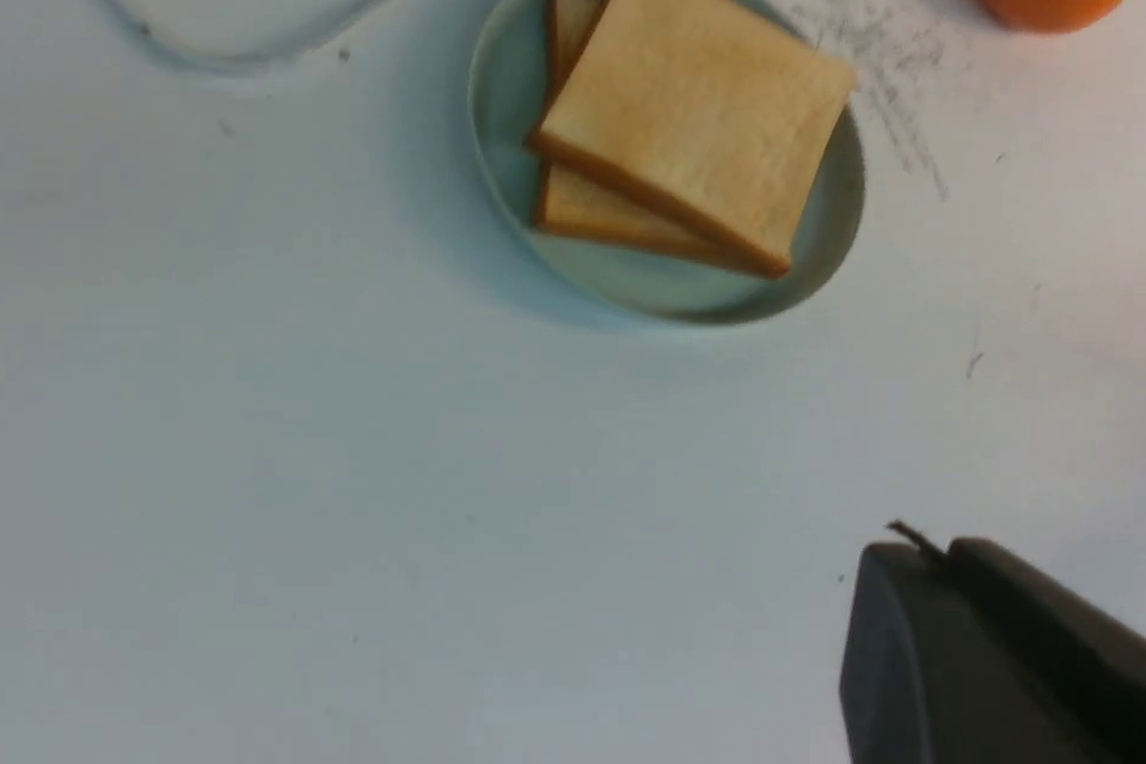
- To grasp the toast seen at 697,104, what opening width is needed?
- 0.110 metres.
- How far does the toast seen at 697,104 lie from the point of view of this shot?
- 0.446 metres.
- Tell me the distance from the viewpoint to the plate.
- 0.449 metres.
